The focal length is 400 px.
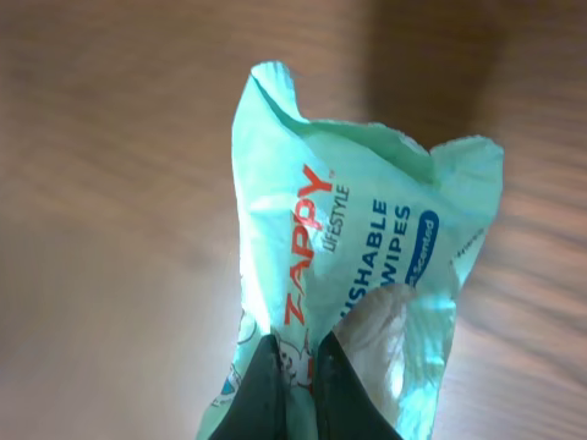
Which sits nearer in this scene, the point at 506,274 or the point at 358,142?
the point at 358,142

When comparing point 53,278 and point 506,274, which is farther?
point 53,278

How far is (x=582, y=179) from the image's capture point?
139 mm

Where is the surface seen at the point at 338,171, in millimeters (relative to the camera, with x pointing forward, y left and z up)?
(88, -10, 11)

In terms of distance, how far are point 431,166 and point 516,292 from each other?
9.1cm

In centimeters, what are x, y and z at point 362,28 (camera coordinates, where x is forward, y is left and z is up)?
(14.8, -2.6, 7.2)

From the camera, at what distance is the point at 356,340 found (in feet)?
0.293

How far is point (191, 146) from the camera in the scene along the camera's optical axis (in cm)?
18.5

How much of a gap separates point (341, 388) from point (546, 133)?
0.403 feet

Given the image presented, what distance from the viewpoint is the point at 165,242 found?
20.6cm

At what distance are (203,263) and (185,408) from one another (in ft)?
0.328

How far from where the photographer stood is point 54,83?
7.88 inches

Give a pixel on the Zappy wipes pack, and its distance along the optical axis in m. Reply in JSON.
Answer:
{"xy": [369, 209], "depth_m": 0.088}

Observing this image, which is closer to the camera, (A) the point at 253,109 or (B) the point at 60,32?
(A) the point at 253,109

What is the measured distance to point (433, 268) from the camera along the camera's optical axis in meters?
0.094

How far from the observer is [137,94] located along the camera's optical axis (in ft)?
0.612

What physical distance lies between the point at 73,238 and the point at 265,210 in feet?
0.601

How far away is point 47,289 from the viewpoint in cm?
24.7
